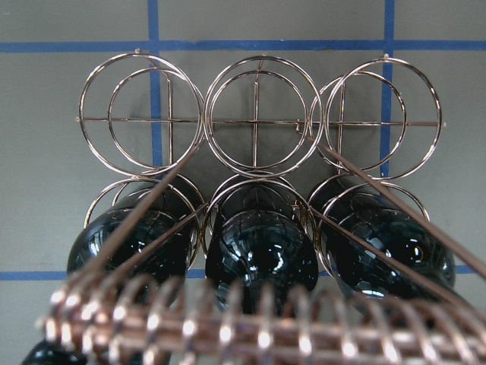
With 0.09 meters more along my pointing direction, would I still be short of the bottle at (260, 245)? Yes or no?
no

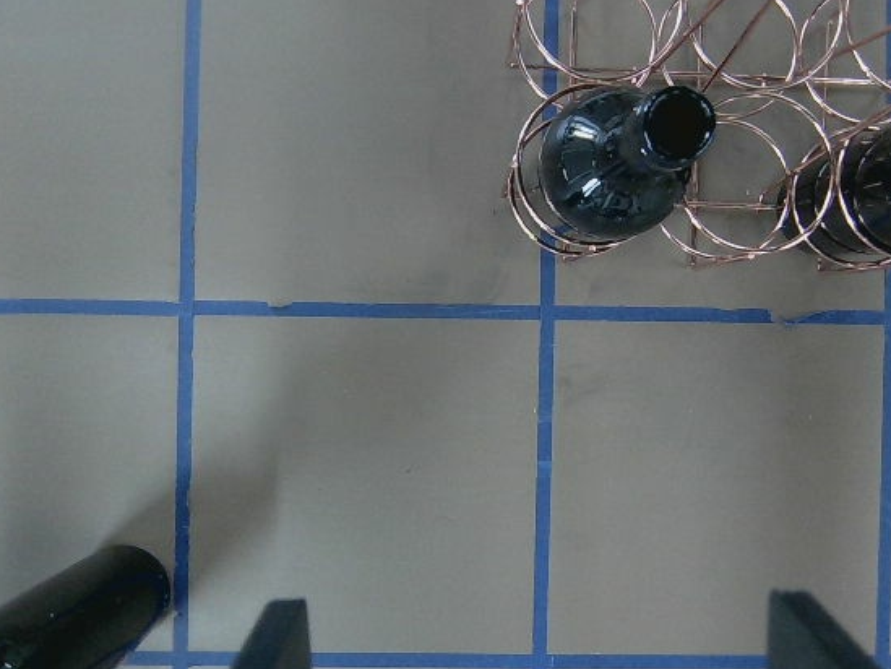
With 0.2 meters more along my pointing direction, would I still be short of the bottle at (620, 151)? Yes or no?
no

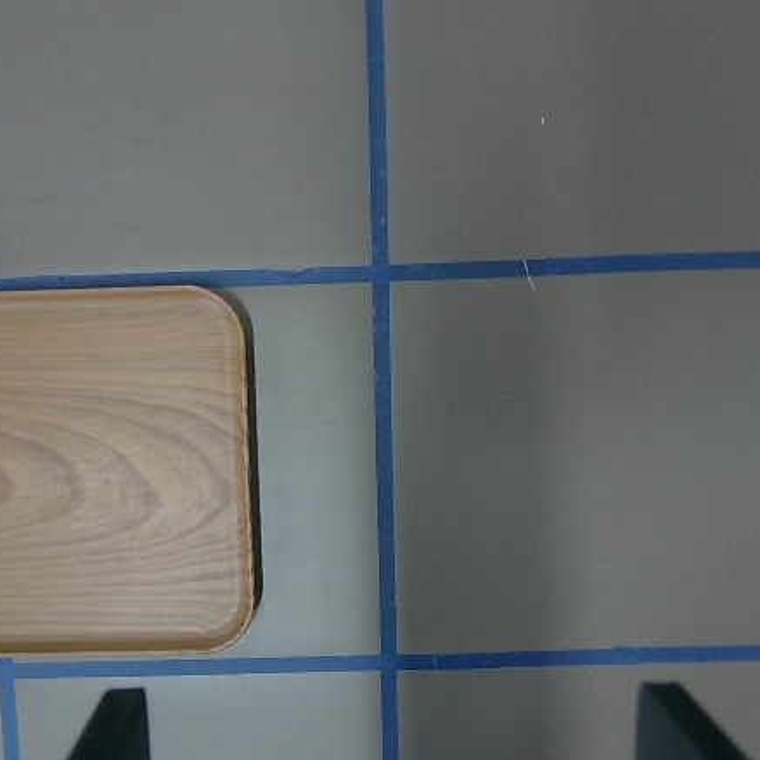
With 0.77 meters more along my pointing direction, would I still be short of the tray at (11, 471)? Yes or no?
no

